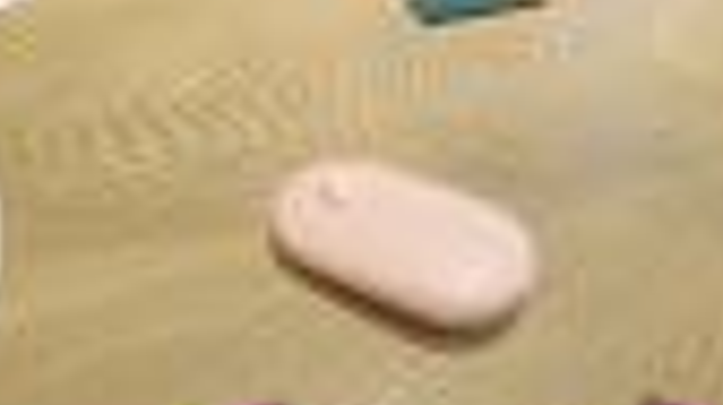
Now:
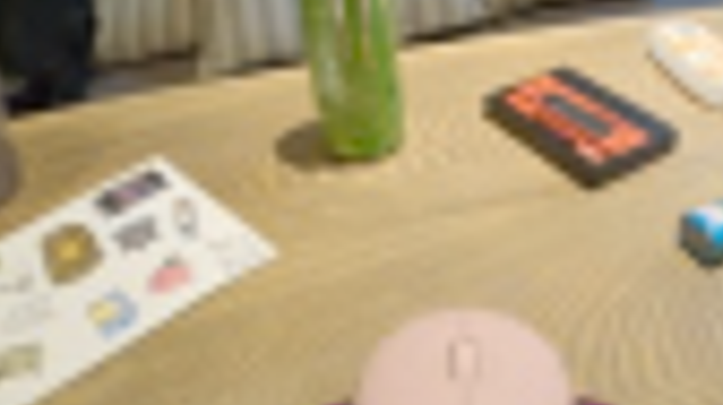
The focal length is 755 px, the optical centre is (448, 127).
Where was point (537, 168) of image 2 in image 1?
out of view
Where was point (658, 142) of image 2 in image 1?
out of view
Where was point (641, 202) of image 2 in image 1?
out of view
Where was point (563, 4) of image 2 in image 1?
out of view
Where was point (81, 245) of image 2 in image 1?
out of view
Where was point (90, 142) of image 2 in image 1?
out of view
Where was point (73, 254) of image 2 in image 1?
out of view
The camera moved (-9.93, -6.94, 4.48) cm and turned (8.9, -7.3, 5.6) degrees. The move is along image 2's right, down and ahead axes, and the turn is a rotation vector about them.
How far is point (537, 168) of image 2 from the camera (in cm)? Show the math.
Same point in image 1: out of view, so can't triangulate
Depth ≈ 47.6 cm
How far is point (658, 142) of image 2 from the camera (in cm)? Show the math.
Same point in image 1: out of view, so can't triangulate
Depth ≈ 47.2 cm
